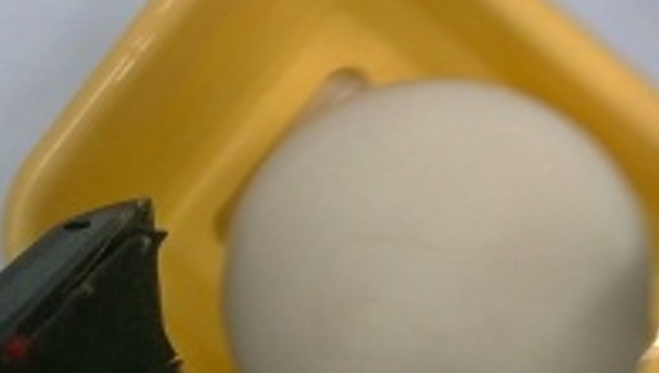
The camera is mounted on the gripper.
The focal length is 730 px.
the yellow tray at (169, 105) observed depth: 13.3 cm
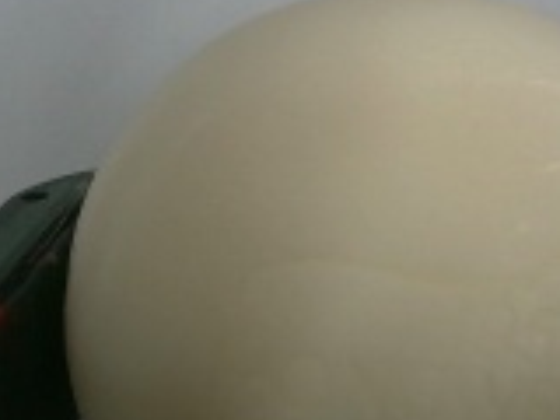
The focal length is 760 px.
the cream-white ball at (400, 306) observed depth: 6.7 cm
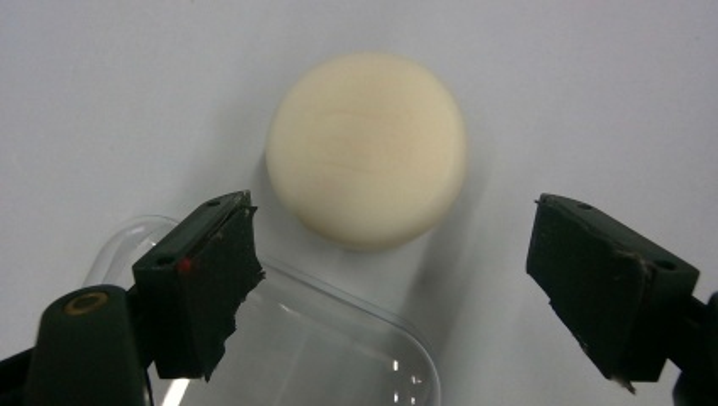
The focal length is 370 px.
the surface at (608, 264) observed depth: 7.0 cm
